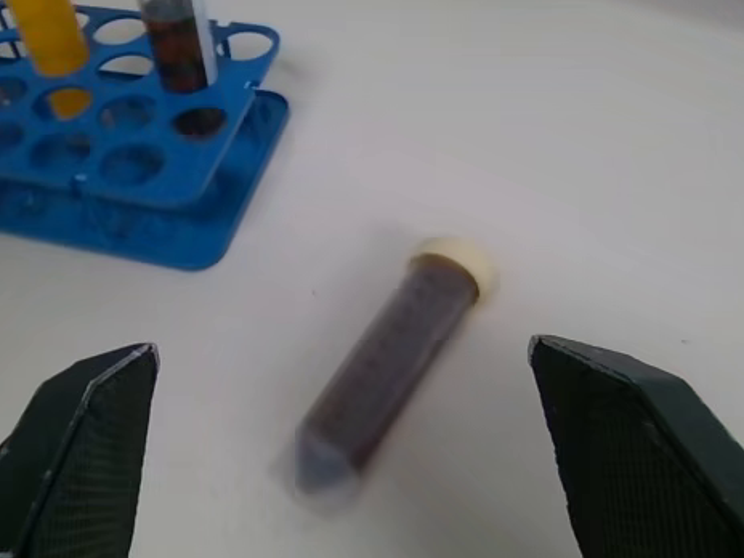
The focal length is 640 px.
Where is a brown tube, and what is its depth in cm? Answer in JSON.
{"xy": [390, 371], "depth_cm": 23.0}
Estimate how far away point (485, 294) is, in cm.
26.6
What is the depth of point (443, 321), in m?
0.24
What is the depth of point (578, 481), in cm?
8.7
